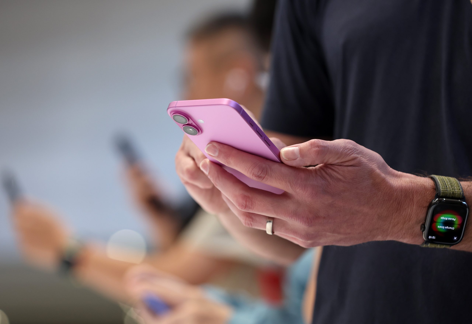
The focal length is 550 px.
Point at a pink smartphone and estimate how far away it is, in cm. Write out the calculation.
Pixel: (224, 131)
Edges: (173, 101), (283, 190)
Size in the image = √((283 - 173)² + (190 - 101)²) = 141 px
Actual size ≈ 11.4 cm
Depth = focal length · actual size / size in the image = 550 · 11.4 / 141 = 44.5 cm
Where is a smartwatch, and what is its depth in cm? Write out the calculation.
Pixel: (445, 214)
Edges: (440, 247), (451, 178)
Size in the image = √((451 - 440)² + (247 - 178)²) = 70 px
Actual size ≈ 5.9 cm
Depth = focal length · actual size / size in the image = 550 · 5.9 / 70 = 46.4 cm
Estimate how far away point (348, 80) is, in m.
0.586
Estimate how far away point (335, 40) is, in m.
0.586
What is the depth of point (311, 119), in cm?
67.3
